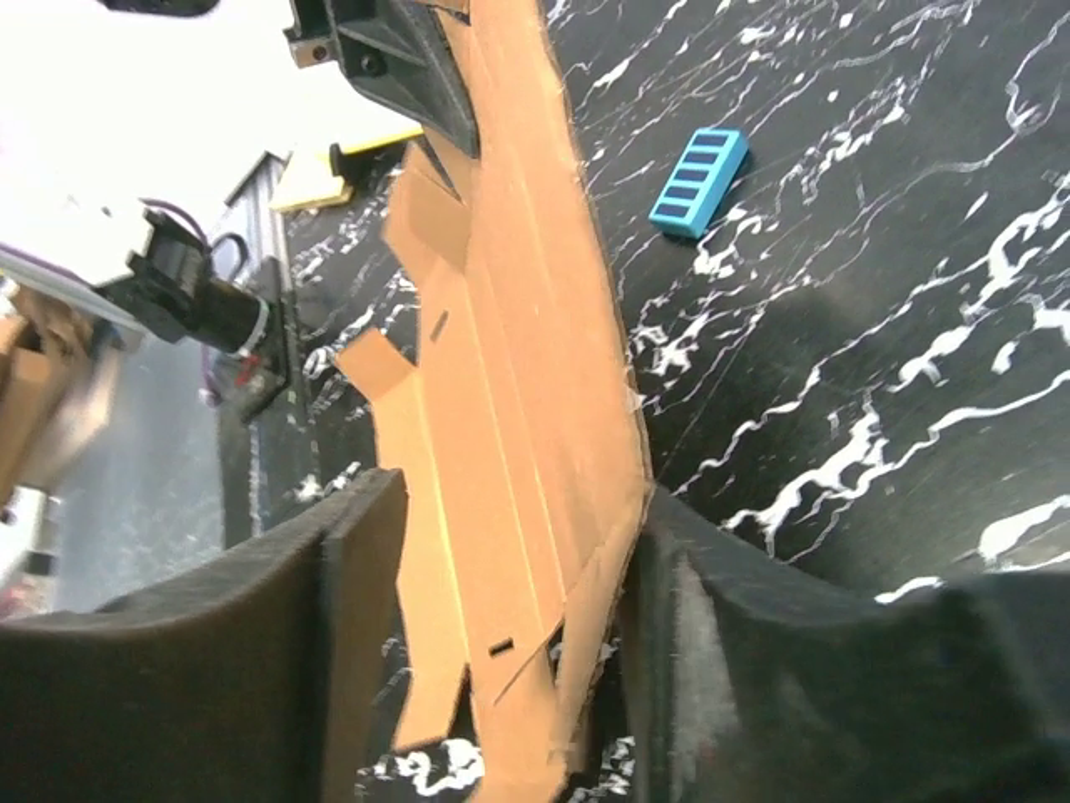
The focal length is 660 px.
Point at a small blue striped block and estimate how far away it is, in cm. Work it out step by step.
Location: (704, 174)
Opposite edges: (671, 233), (728, 129)
Span in pixels = sqrt((728 - 671)**2 + (233 - 129)**2) = 119 px
Real span ~ 6.2 cm
Depth = focal length * real span / span in pixels = 660 * 6.2 / 119 = 34.4 cm
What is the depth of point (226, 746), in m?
0.067
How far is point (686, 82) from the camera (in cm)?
40.0
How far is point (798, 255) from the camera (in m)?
0.309
